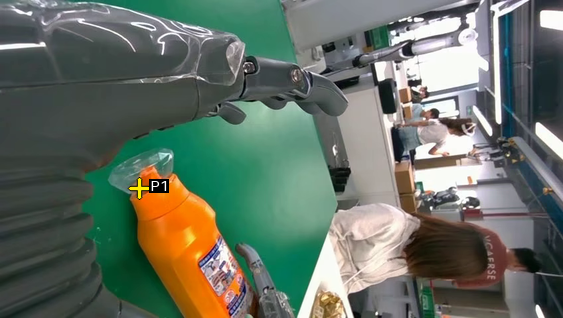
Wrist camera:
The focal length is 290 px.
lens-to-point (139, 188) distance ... 10.1 inches
